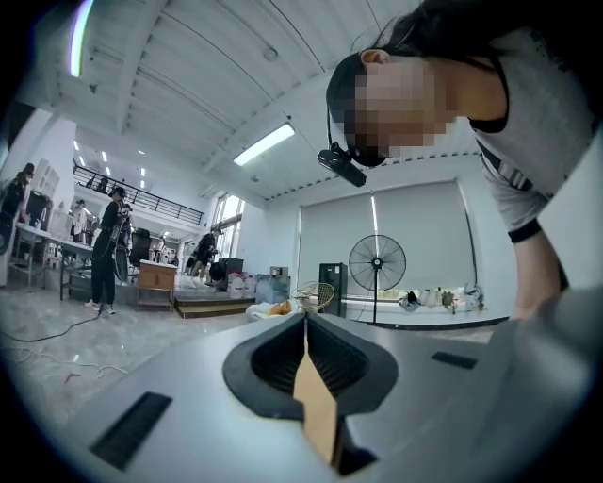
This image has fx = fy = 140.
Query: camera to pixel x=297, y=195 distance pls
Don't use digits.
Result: three hundred thirty-five centimetres
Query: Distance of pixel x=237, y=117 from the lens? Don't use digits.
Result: one hundred fifty-three centimetres
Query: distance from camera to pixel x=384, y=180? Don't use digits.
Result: two hundred forty-two centimetres
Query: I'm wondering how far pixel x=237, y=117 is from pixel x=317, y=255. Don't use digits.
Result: two hundred eighty-eight centimetres
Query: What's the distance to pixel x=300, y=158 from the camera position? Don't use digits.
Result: two hundred thirty-nine centimetres
